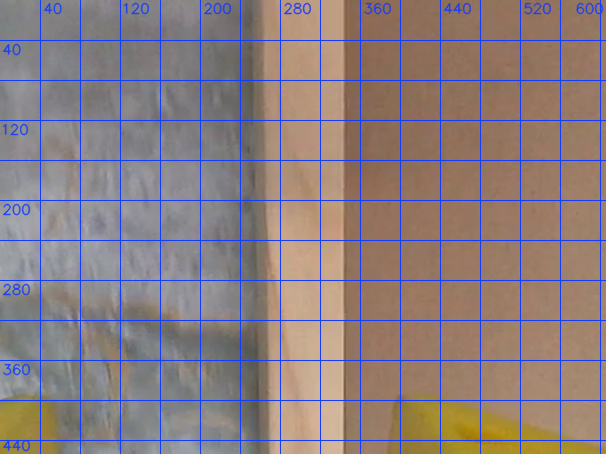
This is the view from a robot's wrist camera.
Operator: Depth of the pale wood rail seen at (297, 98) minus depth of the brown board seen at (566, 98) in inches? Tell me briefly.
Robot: Something like -1.1 inches.
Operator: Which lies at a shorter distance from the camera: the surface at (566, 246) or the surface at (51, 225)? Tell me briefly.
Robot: The surface at (51, 225) is nearer the lens.
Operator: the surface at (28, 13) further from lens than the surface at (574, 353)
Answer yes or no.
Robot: no
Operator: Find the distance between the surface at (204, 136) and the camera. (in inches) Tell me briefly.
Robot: Roughly 5.6 inches.
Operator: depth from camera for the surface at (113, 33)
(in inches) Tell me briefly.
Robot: Its depth is about 5.3 inches.
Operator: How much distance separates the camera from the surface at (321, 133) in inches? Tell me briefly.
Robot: Its depth is about 5.2 inches.
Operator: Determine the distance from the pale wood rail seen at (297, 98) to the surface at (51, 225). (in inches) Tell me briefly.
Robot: 2.2 inches
